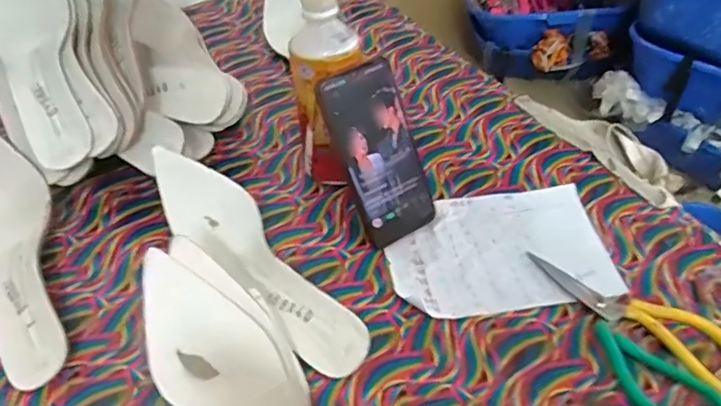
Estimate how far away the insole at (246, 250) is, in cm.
46.7
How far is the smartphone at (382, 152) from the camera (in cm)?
49.2
